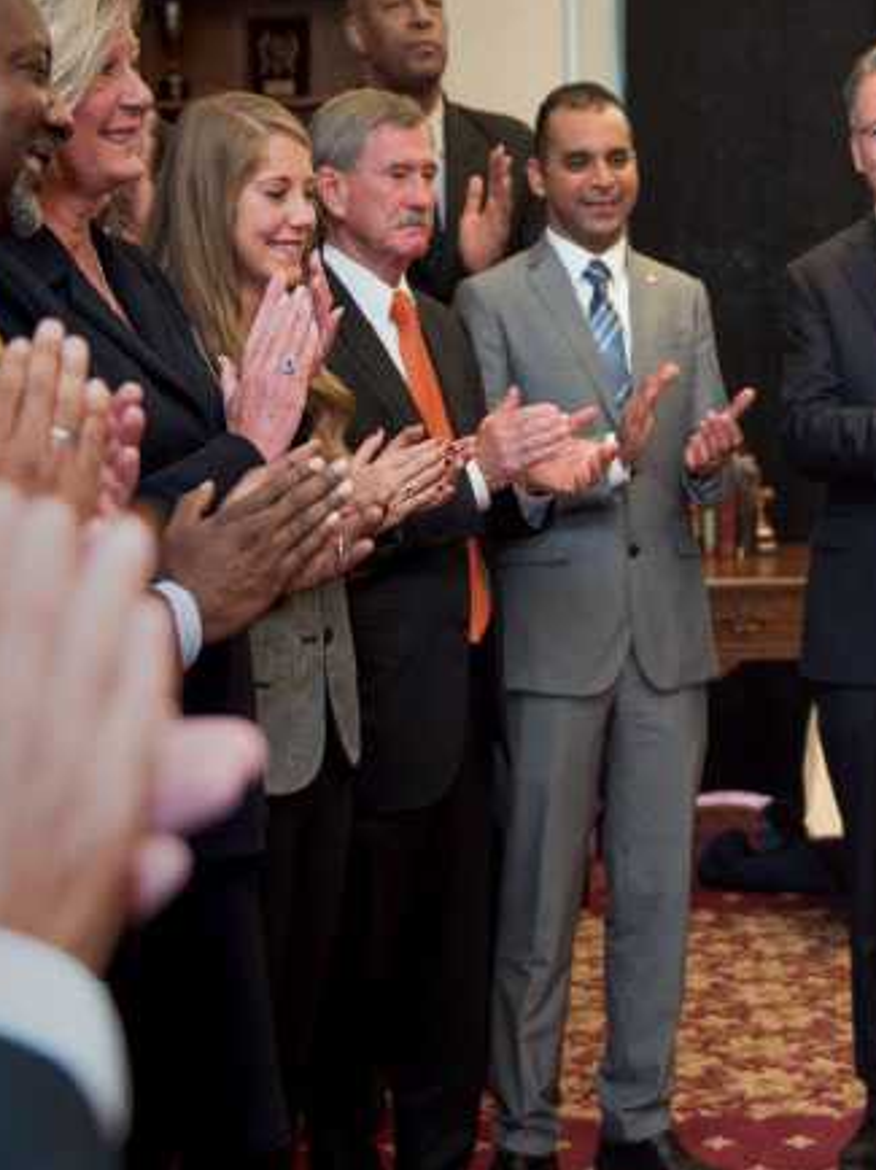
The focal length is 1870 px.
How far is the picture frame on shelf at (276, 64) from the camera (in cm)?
622.3
